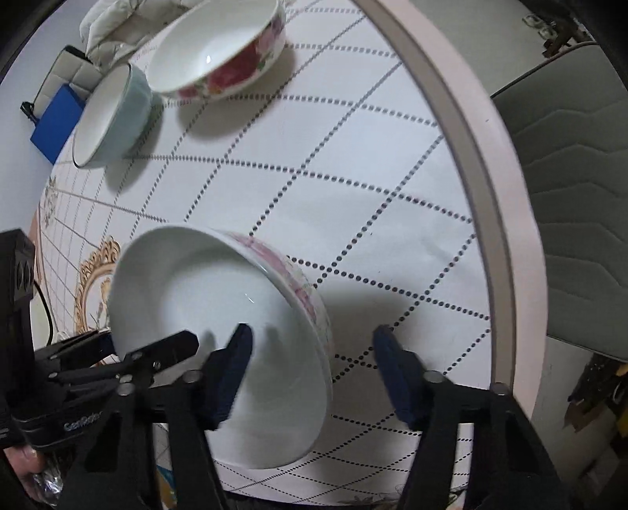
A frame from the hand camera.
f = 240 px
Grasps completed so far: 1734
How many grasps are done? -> 1734 grasps
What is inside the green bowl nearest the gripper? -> That bowl is white, and it's empty.
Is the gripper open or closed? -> It's open.
Less than 9 inches from the camera: is that where pixel (325, 68) is? -> Yes.
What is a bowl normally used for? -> It is normally used for holding food such as soup or rice.
Range to the round table @ (393, 165) (inches)? -> 6
What's the distance from my viewpoint to pixel (332, 296) (inches)? -> 6
